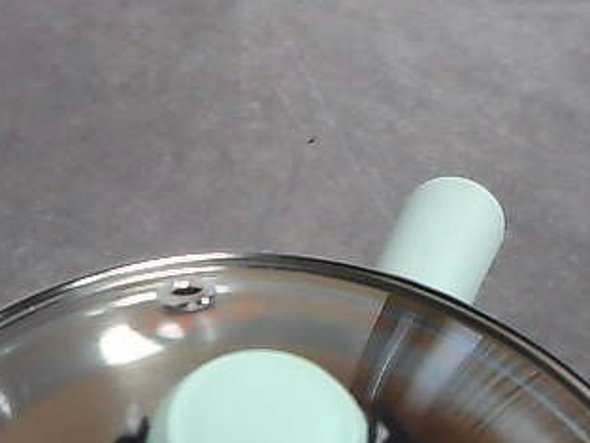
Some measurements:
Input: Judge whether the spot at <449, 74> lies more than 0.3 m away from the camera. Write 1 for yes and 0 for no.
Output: 1
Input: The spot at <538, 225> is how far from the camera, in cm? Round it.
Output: 45 cm
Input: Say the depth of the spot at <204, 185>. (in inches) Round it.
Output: 18 in
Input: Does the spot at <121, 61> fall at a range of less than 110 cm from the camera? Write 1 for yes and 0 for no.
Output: 1
